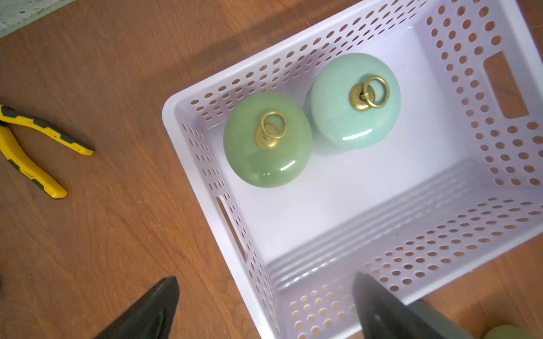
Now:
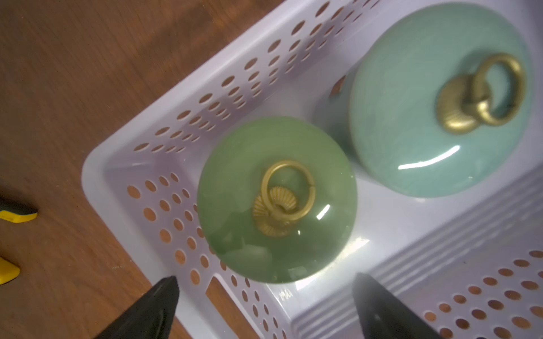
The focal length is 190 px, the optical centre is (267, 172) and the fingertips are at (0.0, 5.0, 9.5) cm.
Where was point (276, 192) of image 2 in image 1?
[268, 126]
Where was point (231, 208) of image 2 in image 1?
[243, 134]
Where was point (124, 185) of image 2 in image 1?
[181, 122]
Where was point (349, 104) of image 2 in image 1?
[310, 93]
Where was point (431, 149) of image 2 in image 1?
[348, 118]
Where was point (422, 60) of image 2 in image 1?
[344, 75]
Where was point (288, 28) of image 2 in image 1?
[284, 53]
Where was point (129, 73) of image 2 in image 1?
[181, 69]
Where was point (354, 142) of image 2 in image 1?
[312, 114]
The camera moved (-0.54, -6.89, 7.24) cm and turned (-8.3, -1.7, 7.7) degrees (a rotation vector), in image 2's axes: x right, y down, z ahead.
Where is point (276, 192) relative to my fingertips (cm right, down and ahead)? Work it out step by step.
Same point in image 1: (268, 126)
Lens distortion: small
Without the rotation = (268, 126) rotated by (8.3, 1.7, -7.7) degrees = (265, 96)
Disparity in y = 96 − 192 = -96 px
Pixels from centre = 96 − 172 = -76 px
Depth = (focal length × move down − pixels from centre × move ahead) / disparity = (190 × (-6.89) − (-76) × 7.24) / (-96) = (-1309.1 − (-550.24)) / (-96) = -758.86 / (-96) = 7.9 cm
Right of the camera = (x − centre x) × depth / focal length = (276 − 267) × 7.9 / 190 = 0.4 cm
Down from the camera = (y − centre y) × depth / focal length = (192 − 172) × 7.9 / 190 = 0.8 cm
From the fingertips = (right, down, depth) − fingertips = (0.4, 0.8, 7.9) − (0.0, 5.0, 9.5) = (0.4, -4.2, -1.6) cm
Between the fingers? no
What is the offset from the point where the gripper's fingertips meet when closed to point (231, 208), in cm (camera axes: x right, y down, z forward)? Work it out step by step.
Same point in image 1: (243, 134)
Lens distortion: small
Without the rotation = (243, 134) rotated by (8.3, 1.7, -7.7) degrees = (241, 108)
Disparity in y = 108 − 208 = -100 px
Pixels from centre = 108 − 172 = -64 px
Depth = (focal length × move down − pixels from centre × move ahead) / disparity = (190 × (-6.89) − (-64) × 7.24) / (-100) = (-1309.1 − (-463.36)) / (-100) = -845.74 / (-100) = 8.5 cm
Right of the camera = (x − centre x) × depth / focal length = (231 − 267) × 8.5 / 190 = -1.6 cm
Down from the camera = (y − centre y) × depth / focal length = (208 − 172) × 8.5 / 190 = 1.6 cm
From the fingertips = (right, down, depth) − fingertips = (-1.6, 1.6, 8.5) − (0.0, 5.0, 9.5) = (-1.6, -3.4, -1.0) cm
Between the fingers? no
